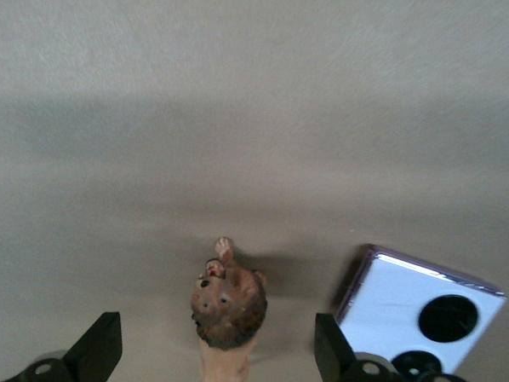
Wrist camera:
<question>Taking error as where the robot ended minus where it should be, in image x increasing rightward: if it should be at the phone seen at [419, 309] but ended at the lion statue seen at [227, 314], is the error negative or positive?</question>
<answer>negative</answer>
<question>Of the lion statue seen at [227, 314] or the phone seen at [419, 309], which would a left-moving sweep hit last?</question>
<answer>the lion statue</answer>
